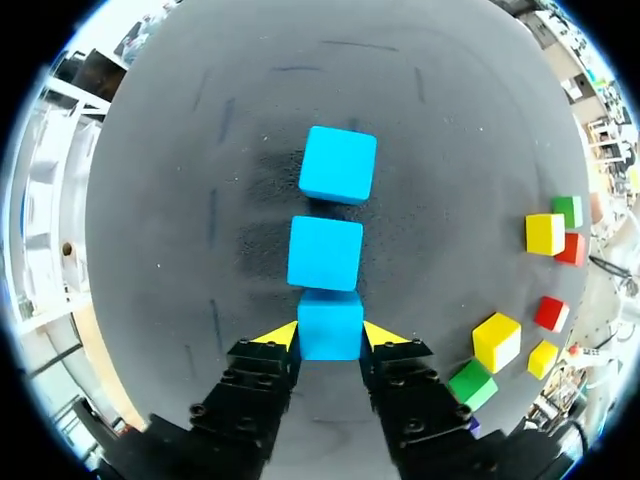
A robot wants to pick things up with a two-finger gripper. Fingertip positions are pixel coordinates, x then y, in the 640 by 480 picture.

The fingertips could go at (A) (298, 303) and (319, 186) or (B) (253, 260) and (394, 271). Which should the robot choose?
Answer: B

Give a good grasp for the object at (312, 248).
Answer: [[276, 242], [374, 254]]

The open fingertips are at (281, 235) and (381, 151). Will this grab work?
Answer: No

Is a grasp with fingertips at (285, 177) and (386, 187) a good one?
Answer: Yes

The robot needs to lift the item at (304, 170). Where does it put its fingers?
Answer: [[287, 171], [385, 180]]

